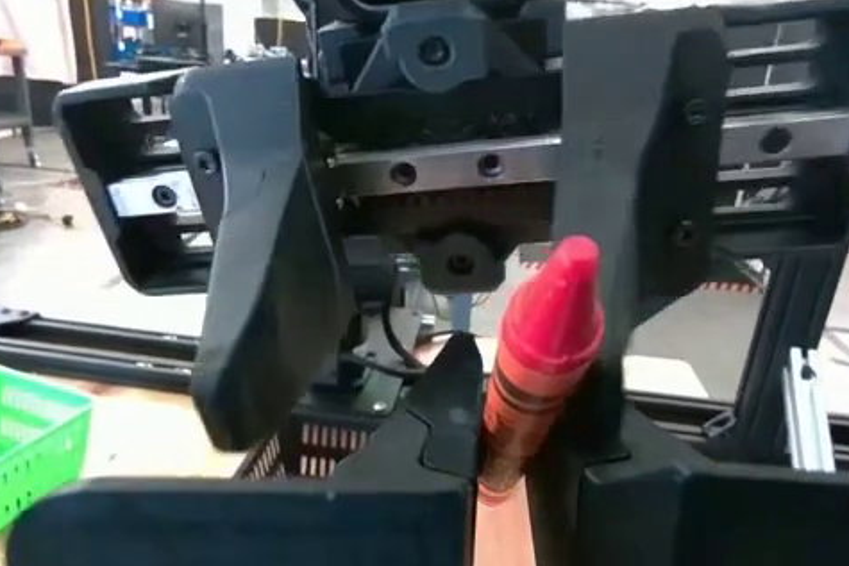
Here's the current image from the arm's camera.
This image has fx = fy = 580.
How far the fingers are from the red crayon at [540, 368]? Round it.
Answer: 0.05 m.
